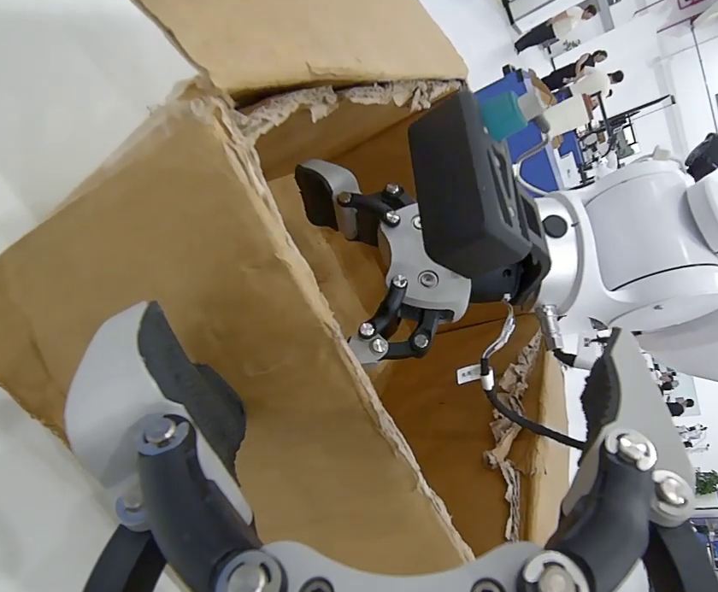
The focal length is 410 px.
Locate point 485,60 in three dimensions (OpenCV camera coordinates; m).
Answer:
(1.343, -2.530, 4.315)

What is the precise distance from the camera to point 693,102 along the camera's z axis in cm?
575.2

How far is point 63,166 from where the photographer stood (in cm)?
23.0

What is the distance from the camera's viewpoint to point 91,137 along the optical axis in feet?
0.807

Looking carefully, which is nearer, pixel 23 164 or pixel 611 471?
pixel 611 471

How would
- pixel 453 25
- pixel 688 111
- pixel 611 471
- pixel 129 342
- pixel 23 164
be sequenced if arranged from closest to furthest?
pixel 611 471 → pixel 129 342 → pixel 23 164 → pixel 453 25 → pixel 688 111

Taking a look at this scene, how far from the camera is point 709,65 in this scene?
561.8 cm

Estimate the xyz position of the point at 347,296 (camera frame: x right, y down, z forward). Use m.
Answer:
(-0.010, 0.000, 0.389)

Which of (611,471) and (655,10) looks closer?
(611,471)

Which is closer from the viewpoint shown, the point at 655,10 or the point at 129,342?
the point at 129,342

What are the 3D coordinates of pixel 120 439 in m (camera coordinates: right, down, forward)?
(-0.046, 0.028, 0.081)

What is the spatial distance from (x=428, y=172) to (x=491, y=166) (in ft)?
0.080

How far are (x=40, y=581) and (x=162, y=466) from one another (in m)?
0.166

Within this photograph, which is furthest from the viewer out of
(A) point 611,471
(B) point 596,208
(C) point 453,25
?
(C) point 453,25

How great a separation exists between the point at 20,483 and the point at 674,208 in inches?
14.26

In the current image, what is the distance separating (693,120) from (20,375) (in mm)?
8218

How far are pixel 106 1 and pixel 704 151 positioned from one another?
271.5 cm

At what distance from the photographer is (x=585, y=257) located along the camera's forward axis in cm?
22.0

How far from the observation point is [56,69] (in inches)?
9.43

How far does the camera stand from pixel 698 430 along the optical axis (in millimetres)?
5947

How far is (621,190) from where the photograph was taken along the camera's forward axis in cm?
23.9

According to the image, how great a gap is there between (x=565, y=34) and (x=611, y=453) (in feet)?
25.616

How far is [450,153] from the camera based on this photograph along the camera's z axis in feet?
0.504
